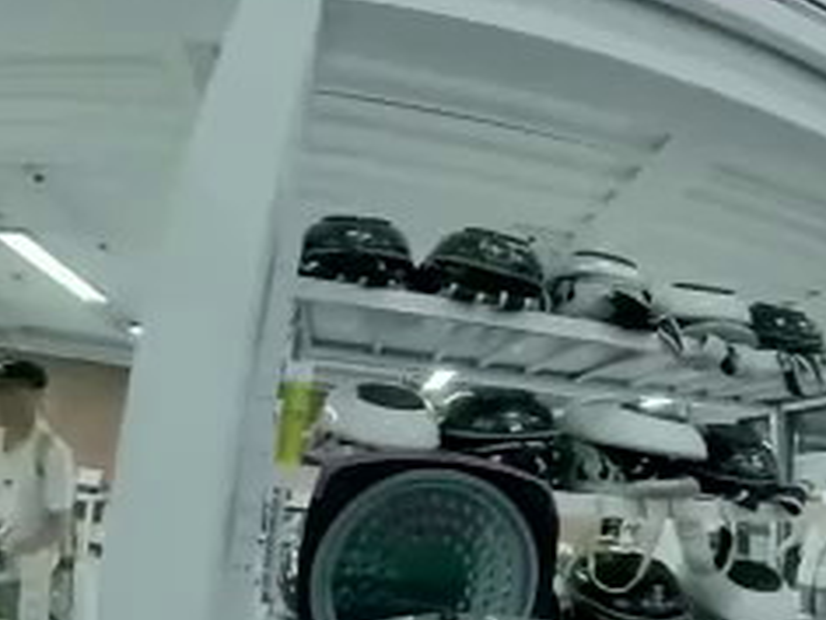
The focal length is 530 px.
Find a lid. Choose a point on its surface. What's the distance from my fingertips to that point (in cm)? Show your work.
Where the fingertips would meet: at (481, 603), depth ≈ 11.0 cm
Lid: at (421, 551), depth ≈ 52.0 cm
Ahead = object depth − fingertip depth = 52.0 − 11.0 = 41.0 cm
Right of the fingertips ≈ -3.1 cm
Down from the fingertips ≈ 14.2 cm
Straight-line distance = √(ahead² + right² + down²) = √(41.0² + (-3.1)² + 14.2²) = 43.5 cm
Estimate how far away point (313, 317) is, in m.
1.443
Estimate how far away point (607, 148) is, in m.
2.213
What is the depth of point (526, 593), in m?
0.534
